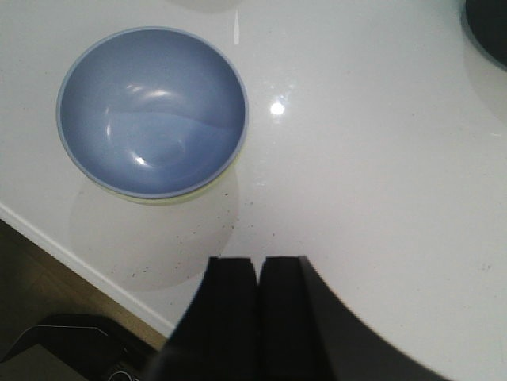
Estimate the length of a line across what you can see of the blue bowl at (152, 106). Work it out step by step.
Actual size ~ 13.4 cm
Edge pixels: (57, 113), (246, 113)
Apparent size = 246 - 57 = 189 px
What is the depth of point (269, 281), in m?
0.102
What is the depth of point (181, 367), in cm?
7.2
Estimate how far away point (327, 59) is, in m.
0.397
